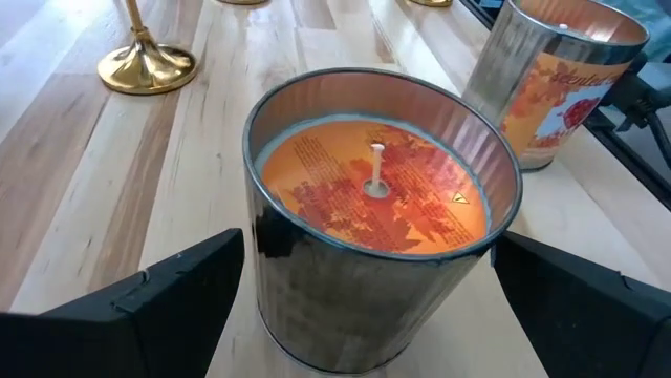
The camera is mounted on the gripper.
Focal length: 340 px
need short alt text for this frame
A gripper's fingers on either side of a candle in a shiny jar on a wooden tabletop.
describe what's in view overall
A metallic candle jar with a wick in the middle stands on a striped wooden surface between two black gripper fingers. A second jar with a leaf-patterned label is at the upper right, next to some dark equipment. Shiny gold stands are partly visible along the top.
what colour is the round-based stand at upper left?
gold
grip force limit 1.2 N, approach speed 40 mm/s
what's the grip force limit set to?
The grip force limit is 1.2 N.
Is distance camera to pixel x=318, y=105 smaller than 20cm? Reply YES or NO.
YES
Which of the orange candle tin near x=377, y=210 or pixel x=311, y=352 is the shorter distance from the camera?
The orange candle tin near x=377, y=210
